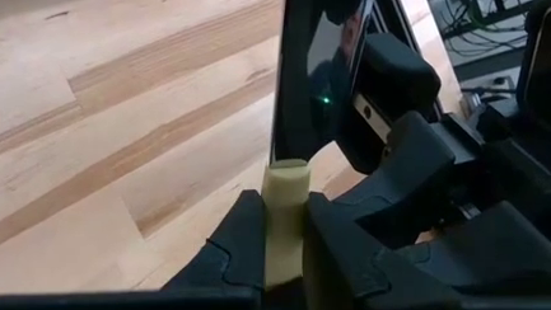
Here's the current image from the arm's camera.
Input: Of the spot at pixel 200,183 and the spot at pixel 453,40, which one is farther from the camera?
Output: spot at pixel 453,40
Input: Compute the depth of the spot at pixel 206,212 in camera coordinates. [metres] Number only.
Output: 0.305
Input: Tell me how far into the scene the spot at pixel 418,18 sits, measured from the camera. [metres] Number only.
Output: 0.551
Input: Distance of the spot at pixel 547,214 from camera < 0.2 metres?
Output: Yes.
